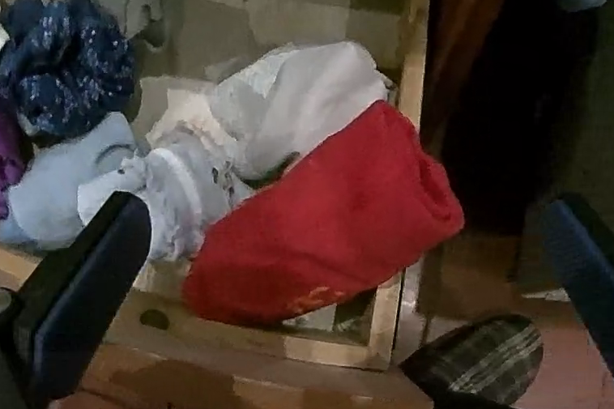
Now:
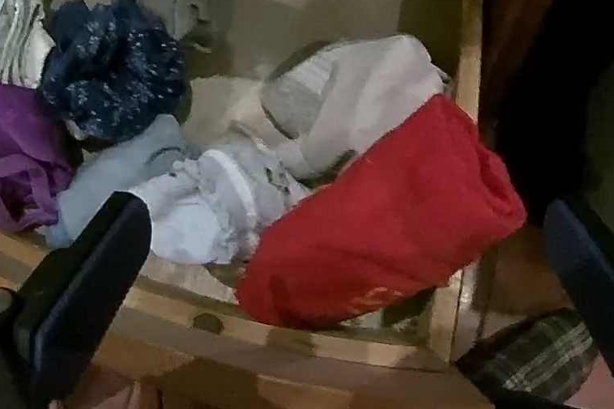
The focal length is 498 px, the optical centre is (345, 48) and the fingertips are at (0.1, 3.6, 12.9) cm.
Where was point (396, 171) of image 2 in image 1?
[338, 175]
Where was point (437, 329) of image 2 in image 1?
[379, 330]
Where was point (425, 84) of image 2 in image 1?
[370, 91]
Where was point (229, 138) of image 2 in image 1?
[177, 138]
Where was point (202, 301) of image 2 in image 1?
[149, 297]
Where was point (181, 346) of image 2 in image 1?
[139, 343]
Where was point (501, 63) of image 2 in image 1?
[446, 72]
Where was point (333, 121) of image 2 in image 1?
[278, 123]
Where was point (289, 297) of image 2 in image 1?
[234, 295]
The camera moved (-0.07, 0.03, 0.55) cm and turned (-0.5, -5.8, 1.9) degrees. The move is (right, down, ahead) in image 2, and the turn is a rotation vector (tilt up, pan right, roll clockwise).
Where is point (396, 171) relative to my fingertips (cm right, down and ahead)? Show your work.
In image 1: (338, 175)
Lens distortion: small
Corrected for the turn = (338, 175) rotated by (0.5, 5.8, -1.9) degrees = (393, 170)
Disparity in x = 393 - 396 = -3 px, too small to triangulate
Depth ~ 17.5 cm
Right of the camera = (x - centre x) * depth / focal length = (396 - 345) * 17.5 / 498 = 1.8 cm
Down from the camera = (y - centre y) * depth / focal length = (171 - 48) * 17.5 / 498 = 4.3 cm
Offset = (right, down, depth) - fingertips = (1.8, 4.3, 17.5) - (0.1, 3.6, 12.9) = (1.7, 0.7, 4.6) cm
Would the fingertips close on that exact spot? no
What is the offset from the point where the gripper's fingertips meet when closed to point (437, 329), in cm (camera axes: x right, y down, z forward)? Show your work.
In image 1: (379, 330)
Lens distortion: too large to triangulate
Depth ~ 17.7 cm
Right of the camera ~ 3.8 cm
Down from the camera ~ 11.4 cm
Offset = (right, down, depth) - fingertips = (3.8, 11.4, 17.7) - (0.1, 3.6, 12.9) = (3.7, 7.8, 4.8) cm
Would the fingertips close on that exact spot? no
